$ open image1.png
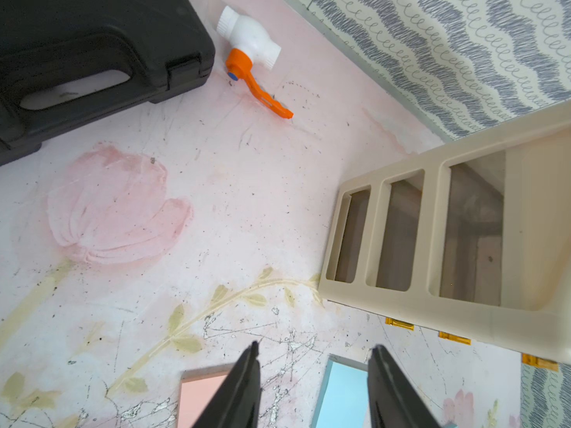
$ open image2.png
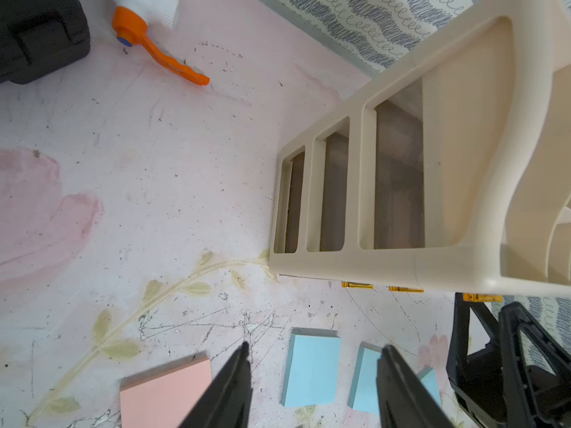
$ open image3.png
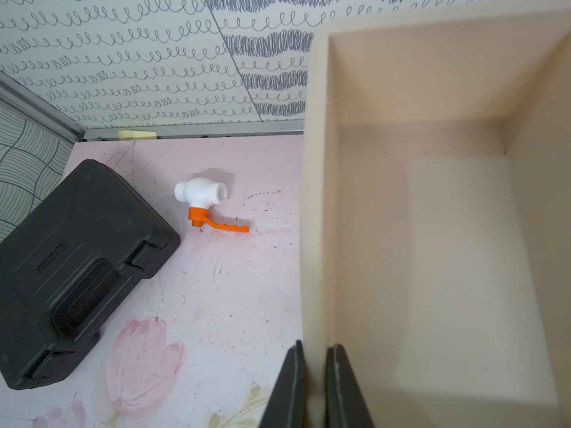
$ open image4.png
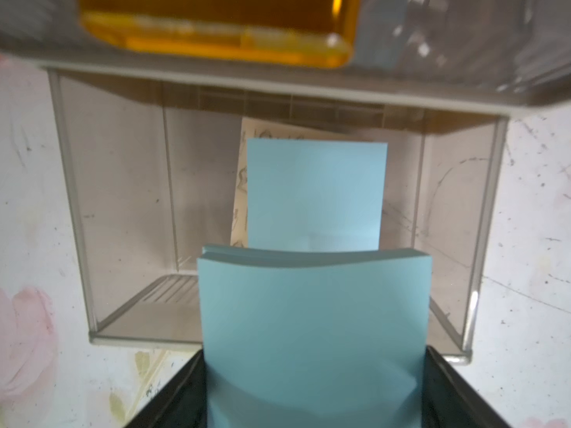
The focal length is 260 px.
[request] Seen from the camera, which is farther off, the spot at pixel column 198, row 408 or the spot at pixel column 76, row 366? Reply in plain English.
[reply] As for the spot at pixel column 198, row 408 and the spot at pixel column 76, row 366, the farther away is the spot at pixel column 76, row 366.
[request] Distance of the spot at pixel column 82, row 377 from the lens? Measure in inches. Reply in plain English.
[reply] The camera is separated from the spot at pixel column 82, row 377 by 9.0 inches.
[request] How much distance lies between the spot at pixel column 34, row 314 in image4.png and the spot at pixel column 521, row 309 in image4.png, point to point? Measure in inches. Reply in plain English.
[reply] The straight-line distance between the spot at pixel column 34, row 314 in image4.png and the spot at pixel column 521, row 309 in image4.png is 14.6 inches.
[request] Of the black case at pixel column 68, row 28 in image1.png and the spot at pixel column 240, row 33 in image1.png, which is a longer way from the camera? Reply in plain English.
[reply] As for the black case at pixel column 68, row 28 in image1.png and the spot at pixel column 240, row 33 in image1.png, the farther away is the spot at pixel column 240, row 33 in image1.png.
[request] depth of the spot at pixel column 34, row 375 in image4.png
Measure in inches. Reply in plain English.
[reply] The spot at pixel column 34, row 375 in image4.png appears at a camera distance of 9.3 inches.
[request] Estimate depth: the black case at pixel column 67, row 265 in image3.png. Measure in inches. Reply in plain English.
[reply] The black case at pixel column 67, row 265 in image3.png appears at a camera distance of 14.6 inches.
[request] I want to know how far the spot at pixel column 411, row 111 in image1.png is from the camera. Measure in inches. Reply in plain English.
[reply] Measured from the camera, the spot at pixel column 411, row 111 in image1.png is 19.9 inches away.
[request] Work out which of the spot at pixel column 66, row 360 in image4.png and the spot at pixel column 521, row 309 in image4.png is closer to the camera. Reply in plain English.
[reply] Looking at the spot at pixel column 66, row 360 in image4.png and the spot at pixel column 521, row 309 in image4.png, the camera sits closer to the spot at pixel column 521, row 309 in image4.png.
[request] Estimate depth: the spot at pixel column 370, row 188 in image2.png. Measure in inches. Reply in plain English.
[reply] The distance between the lens and the spot at pixel column 370, row 188 in image2.png is 8.1 inches.
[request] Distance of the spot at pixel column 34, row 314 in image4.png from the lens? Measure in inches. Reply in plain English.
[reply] The picture puts the spot at pixel column 34, row 314 in image4.png at a depth of 8.9 inches.
